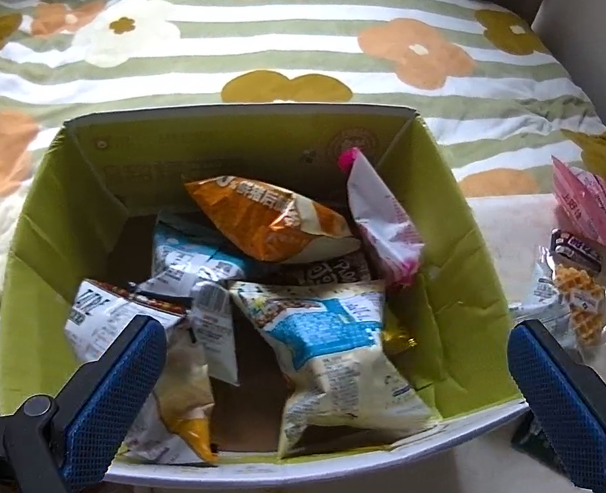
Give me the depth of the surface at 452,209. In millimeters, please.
about 282 millimetres
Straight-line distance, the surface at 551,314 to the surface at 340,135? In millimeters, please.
about 230 millimetres
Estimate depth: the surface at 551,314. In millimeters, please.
about 282 millimetres
